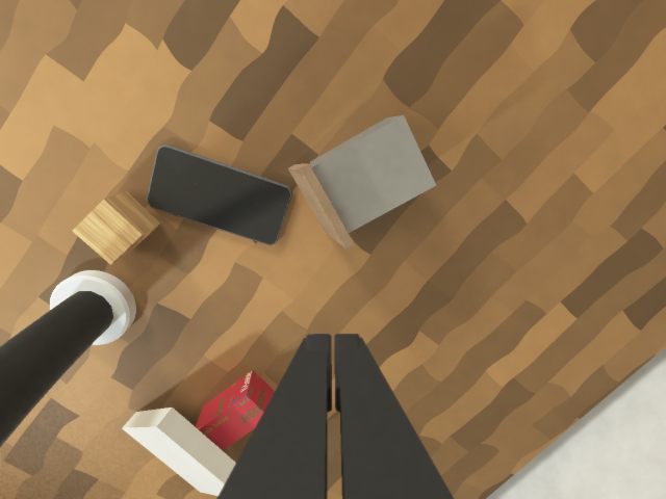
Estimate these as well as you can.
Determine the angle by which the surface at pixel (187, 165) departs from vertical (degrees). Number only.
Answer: 90
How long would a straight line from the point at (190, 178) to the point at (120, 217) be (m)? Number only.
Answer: 0.081
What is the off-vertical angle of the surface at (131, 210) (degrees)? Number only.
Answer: 0
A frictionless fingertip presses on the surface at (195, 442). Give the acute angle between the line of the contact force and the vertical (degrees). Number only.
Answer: 56
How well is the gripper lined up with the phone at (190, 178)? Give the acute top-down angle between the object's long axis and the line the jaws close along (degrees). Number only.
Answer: 20
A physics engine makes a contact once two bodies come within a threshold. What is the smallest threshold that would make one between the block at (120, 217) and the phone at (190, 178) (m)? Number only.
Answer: 0.009
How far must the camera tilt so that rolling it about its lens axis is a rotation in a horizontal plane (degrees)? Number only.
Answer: 18
